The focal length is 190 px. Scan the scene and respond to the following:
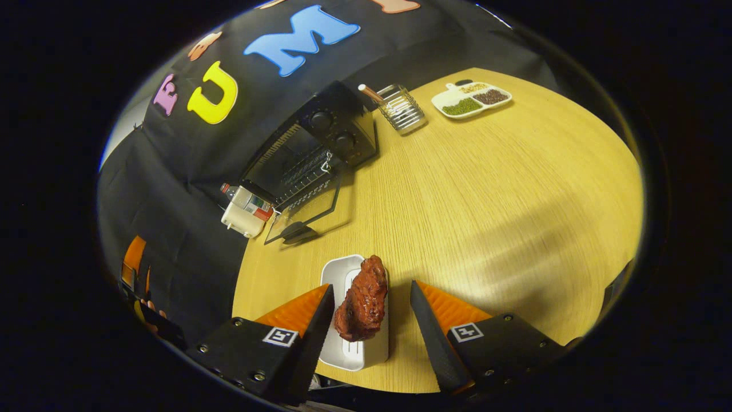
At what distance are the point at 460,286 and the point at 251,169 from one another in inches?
18.62

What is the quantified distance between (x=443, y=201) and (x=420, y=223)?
41mm

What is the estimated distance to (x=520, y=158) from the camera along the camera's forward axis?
16.0cm

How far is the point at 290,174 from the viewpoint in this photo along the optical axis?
510 mm

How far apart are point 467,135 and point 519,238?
198 mm

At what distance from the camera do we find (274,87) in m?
0.46

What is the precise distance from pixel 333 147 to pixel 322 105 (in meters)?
0.10

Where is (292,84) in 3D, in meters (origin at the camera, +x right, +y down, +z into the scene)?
(-0.269, -0.501, 0.458)

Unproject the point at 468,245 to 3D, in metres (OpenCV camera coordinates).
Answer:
(0.099, 0.041, 0.162)

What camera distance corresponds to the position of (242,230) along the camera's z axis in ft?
1.85

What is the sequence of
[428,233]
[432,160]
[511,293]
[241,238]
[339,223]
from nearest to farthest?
1. [511,293]
2. [428,233]
3. [432,160]
4. [339,223]
5. [241,238]

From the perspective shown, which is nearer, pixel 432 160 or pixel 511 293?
pixel 511 293

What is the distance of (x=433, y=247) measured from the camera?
0.615ft

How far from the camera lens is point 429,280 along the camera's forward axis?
16.8cm

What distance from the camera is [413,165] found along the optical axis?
0.928 feet

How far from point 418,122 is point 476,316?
1.181 ft

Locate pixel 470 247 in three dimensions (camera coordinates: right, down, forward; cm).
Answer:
(10.1, 4.2, 15.9)

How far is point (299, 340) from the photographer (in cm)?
6.2

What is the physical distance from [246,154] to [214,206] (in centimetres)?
48.9

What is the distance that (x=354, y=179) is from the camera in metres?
0.38

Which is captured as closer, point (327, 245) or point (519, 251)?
point (519, 251)

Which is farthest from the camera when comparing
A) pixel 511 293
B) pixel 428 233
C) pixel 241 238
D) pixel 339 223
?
pixel 241 238

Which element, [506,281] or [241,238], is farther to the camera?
[241,238]
